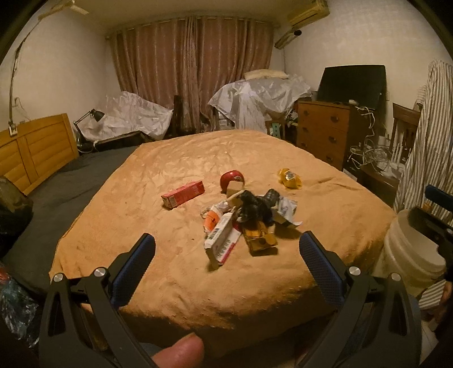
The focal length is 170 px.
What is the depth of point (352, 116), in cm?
102.6
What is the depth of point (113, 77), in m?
1.911
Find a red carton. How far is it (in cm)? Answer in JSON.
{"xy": [180, 196], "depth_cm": 49.7}
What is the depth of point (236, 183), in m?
0.484
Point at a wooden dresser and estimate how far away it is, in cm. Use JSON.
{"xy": [329, 128], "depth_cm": 130.6}
